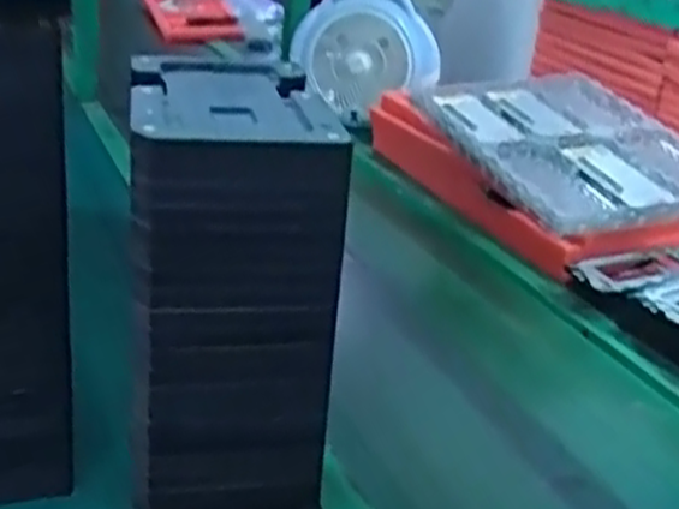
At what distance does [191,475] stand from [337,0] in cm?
133.3

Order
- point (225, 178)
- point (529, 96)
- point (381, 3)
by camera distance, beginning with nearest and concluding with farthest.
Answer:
point (225, 178) < point (529, 96) < point (381, 3)

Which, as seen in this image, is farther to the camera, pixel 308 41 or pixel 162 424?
pixel 308 41

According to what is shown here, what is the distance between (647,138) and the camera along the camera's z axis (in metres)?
1.259

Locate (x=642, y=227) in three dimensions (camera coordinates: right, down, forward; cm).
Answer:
(35.9, -3.2, 108.3)

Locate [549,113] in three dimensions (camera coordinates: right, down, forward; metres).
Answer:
(0.303, -0.203, 1.318)

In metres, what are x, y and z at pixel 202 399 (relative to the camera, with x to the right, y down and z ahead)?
(-0.077, 0.081, 0.517)

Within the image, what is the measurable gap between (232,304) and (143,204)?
7.5 cm

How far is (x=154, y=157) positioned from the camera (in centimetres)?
44.6

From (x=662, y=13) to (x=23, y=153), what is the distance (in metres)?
0.390

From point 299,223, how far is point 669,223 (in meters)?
0.751

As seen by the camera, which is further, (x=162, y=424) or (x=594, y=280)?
(x=594, y=280)

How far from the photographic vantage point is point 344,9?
5.677 ft

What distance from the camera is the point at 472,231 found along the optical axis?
122.3cm

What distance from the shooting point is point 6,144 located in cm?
56.8

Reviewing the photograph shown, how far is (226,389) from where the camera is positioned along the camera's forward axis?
51.4 cm

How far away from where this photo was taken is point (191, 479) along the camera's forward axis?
535 mm

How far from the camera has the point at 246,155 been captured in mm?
453

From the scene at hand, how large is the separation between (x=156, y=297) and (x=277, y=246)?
69mm

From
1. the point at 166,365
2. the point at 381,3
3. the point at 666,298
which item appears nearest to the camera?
the point at 166,365

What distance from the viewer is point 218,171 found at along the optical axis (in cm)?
45.3

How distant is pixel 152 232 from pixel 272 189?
0.211ft

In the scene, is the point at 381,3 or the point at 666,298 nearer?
the point at 666,298
